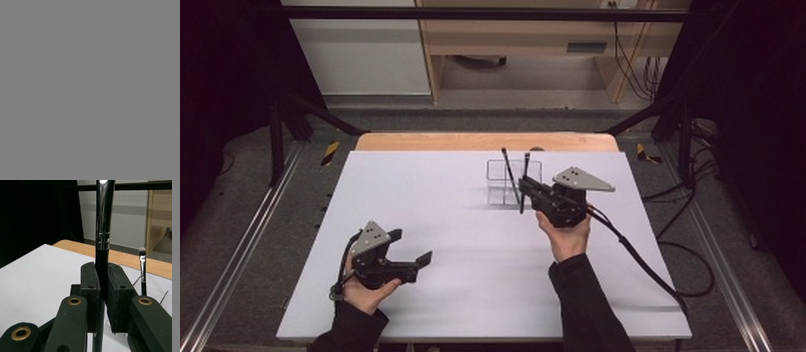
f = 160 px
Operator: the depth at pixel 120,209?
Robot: 57.4 inches
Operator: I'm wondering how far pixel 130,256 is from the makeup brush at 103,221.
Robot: 18.2 inches
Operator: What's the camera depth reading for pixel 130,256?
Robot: 20.5 inches
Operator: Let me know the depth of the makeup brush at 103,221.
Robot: 3.1 inches
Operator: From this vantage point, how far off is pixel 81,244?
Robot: 25.5 inches
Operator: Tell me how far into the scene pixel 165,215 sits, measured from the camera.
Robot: 51.1 inches
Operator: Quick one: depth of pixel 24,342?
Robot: 2.0 inches
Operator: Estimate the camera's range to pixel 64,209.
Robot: 59.3 inches
